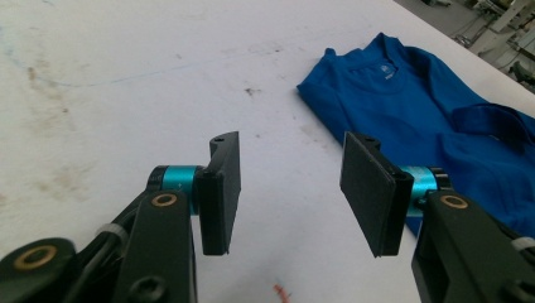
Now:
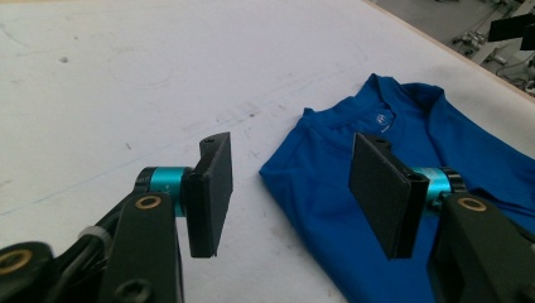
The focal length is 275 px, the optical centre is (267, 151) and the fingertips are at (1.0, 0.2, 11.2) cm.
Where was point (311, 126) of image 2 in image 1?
[333, 62]
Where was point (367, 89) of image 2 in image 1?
[374, 45]
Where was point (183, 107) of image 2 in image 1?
[219, 36]
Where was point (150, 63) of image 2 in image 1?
[187, 1]
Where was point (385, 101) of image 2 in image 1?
[389, 57]
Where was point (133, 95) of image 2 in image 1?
[176, 21]
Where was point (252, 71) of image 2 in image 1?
[274, 19]
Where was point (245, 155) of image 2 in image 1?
[275, 78]
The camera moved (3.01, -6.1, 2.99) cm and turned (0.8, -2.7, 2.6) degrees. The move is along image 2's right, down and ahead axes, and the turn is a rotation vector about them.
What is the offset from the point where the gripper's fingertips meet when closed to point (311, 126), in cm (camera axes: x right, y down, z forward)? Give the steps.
In image 1: (333, 62)
Lens distortion: small
With the camera's turn undone = (333, 62) rotated by (-0.8, 2.7, -2.6) degrees = (342, 62)
Parallax in y = 62 - 126 = -64 px
Pixels from centre = 62 - 151 = -89 px
Depth = (focal length · move down - pixels from centre · move ahead) / parallax = (275 · (-6.1) - (-89) · 2.99) / (-64) = (-1677.5 - (-266.11)) / (-64) = -1411.39 / (-64) = 22.1 cm
Right of the camera = (x - centre x) · depth / focal length = (311 - 267) · 22.1 / 275 = 3.5 cm
Down from the camera = (y - centre y) · depth / focal length = (126 - 151) · 22.1 / 275 = -2.0 cm
Offset = (right, down, depth) - fingertips = (3.5, -2.0, 22.1) - (1.0, 0.2, 11.2) = (2.5, -2.2, 10.9) cm
Between the fingers? no
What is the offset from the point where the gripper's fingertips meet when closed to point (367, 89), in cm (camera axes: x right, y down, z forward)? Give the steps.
In image 1: (374, 45)
Lens distortion: small
With the camera's turn undone = (374, 45) rotated by (-0.8, 2.7, -2.6) degrees = (384, 42)
Parallax in y = 42 - 89 = -47 px
Pixels from centre = 42 - 151 = -109 px
Depth = (focal length · move down - pixels from centre · move ahead) / parallax = (275 · (-6.1) - (-109) · 2.99) / (-47) = (-1677.5 - (-325.91)) / (-47) = -1351.59 / (-47) = 28.8 cm
Right of the camera = (x - centre x) · depth / focal length = (367 - 267) · 28.8 / 275 = 10.5 cm
Down from the camera = (y - centre y) · depth / focal length = (89 - 151) · 28.8 / 275 = -6.5 cm
Offset = (right, down, depth) - fingertips = (10.5, -6.5, 28.8) - (1.0, 0.2, 11.2) = (9.5, -6.7, 17.6) cm
Between the fingers? no
